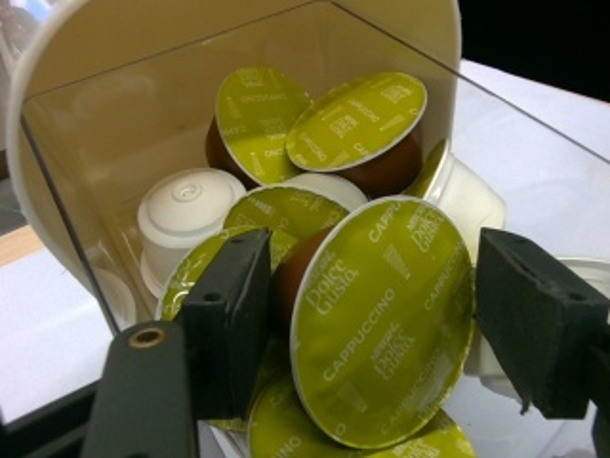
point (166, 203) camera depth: 141mm
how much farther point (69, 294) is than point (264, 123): 180mm
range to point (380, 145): 130mm
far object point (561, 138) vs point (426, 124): Point (561, 138)
